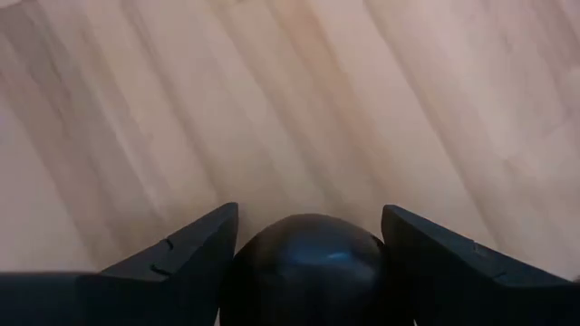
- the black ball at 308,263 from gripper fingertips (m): 0.03
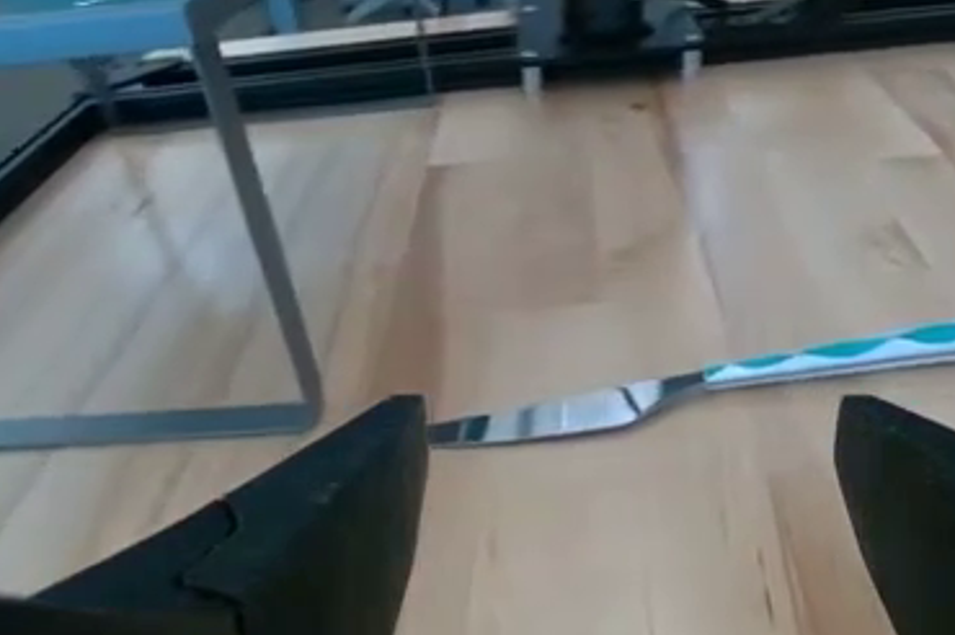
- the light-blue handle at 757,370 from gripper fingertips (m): 0.20
